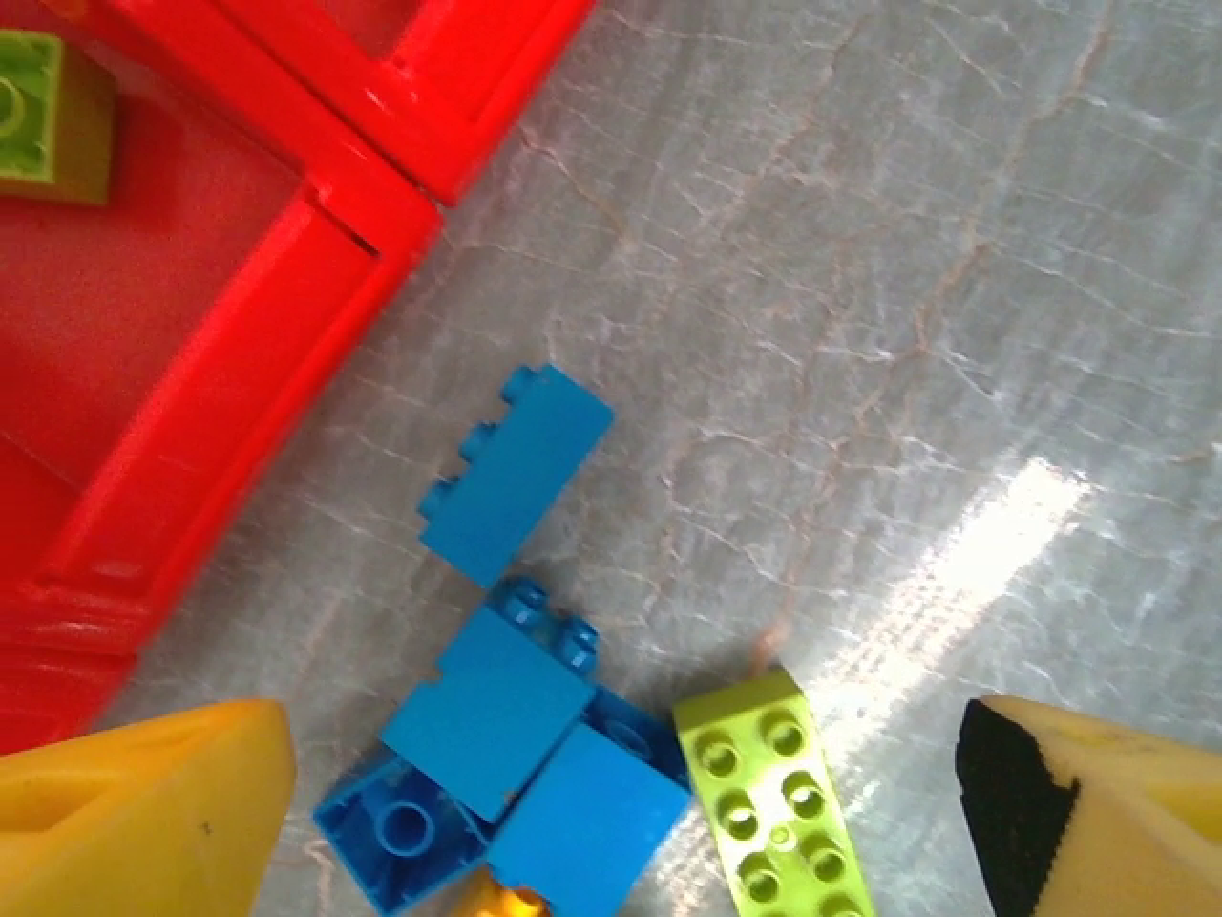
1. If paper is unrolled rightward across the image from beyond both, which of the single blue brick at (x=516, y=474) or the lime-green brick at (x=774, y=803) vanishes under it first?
the single blue brick
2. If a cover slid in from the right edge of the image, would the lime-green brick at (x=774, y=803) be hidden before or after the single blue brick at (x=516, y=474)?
before
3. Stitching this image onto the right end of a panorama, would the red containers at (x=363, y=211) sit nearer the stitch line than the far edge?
yes
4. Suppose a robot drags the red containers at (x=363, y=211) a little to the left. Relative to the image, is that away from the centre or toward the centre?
away from the centre
